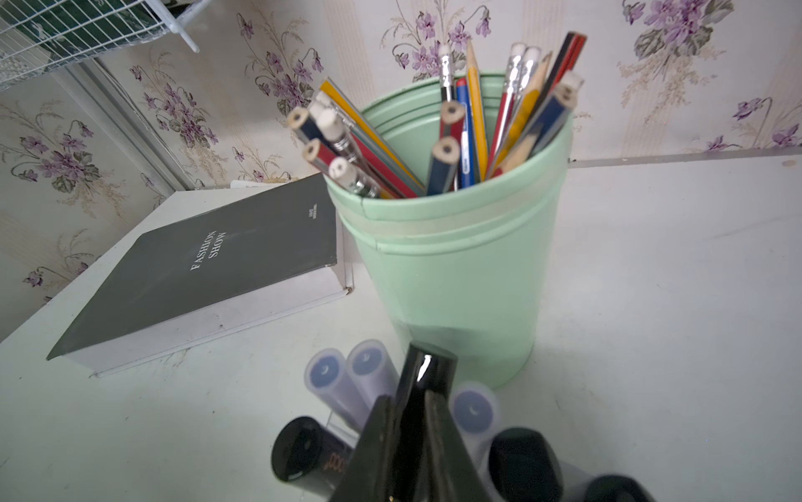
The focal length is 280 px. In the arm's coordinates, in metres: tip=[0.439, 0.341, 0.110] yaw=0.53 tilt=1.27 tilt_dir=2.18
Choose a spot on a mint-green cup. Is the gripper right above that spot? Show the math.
Mint-green cup: at (455, 249)
Where the gripper would land: (405, 409)
Error right in the picture ≈ 0.025 m
Error up in the picture ≈ 0.036 m
Picture right, in the arm's axes = (cos(yaw), sin(yaw)) = (cos(0.53), sin(0.53)) = (0.863, 0.506)
Picture up, in the arm's axes = (-sin(yaw), cos(yaw)) = (-0.506, 0.863)
Move = error right × picture right + error up × picture up = 0.025 × (0.863, 0.506) + 0.036 × (-0.506, 0.863) = (0.003, 0.044) m
Goal = tip + move = (0.439, 0.341) + (0.003, 0.044) = (0.442, 0.385) m
Length of the move = √(0.003² + 0.044²) = 0.044 m
Lined up (within 0.02 m)? 0.044 ≥ 0.02, so no
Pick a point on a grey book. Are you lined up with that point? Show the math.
Grey book: at (243, 264)
Where the gripper would land: (405, 409)
Error right in the picture ≈ -0.174 m
Error up in the picture ≈ 0.150 m
Picture right, in the arm's axes = (cos(yaw), sin(yaw)) = (cos(0.53), sin(0.53)) = (0.863, 0.506)
Picture up, in the arm's axes = (-sin(yaw), cos(yaw)) = (-0.506, 0.863)
Move = error right × picture right + error up × picture up = -0.174 × (0.863, 0.506) + 0.150 × (-0.506, 0.863) = (-0.226, 0.041) m
Goal = tip + move = (0.439, 0.341) + (-0.226, 0.041) = (0.213, 0.382) m
Length of the move = √((-0.226)² + 0.041²) = 0.230 m
Lined up (within 0.02 m)? 0.230 ≥ 0.02, so no
